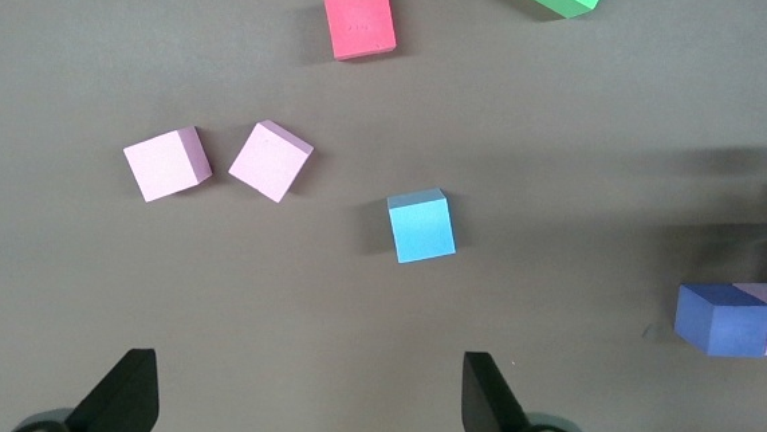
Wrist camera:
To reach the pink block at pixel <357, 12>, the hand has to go right.
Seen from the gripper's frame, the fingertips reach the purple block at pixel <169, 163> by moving 17 centimetres to the left, 5 centimetres up and 37 centimetres forward.
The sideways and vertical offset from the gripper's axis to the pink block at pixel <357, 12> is 2 centimetres to the right and 20 centimetres up.
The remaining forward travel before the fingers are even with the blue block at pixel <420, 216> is 37 centimetres.
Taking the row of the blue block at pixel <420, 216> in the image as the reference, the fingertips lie below it.
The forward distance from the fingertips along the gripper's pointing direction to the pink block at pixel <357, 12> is 36 centimetres.
